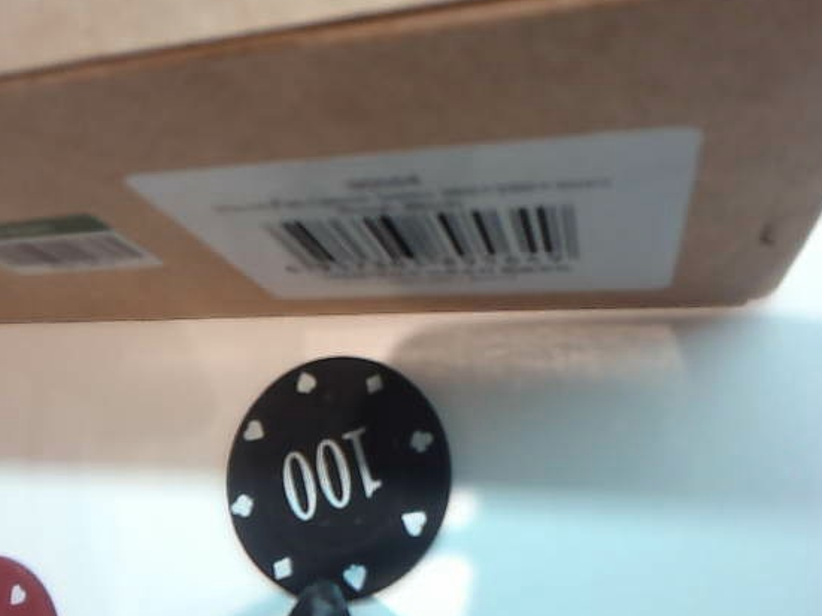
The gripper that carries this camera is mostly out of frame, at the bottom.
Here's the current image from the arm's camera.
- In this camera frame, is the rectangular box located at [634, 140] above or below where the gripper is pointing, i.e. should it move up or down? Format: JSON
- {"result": "up"}
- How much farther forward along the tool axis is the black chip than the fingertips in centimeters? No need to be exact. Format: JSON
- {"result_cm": 2}
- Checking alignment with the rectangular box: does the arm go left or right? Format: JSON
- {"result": "right"}
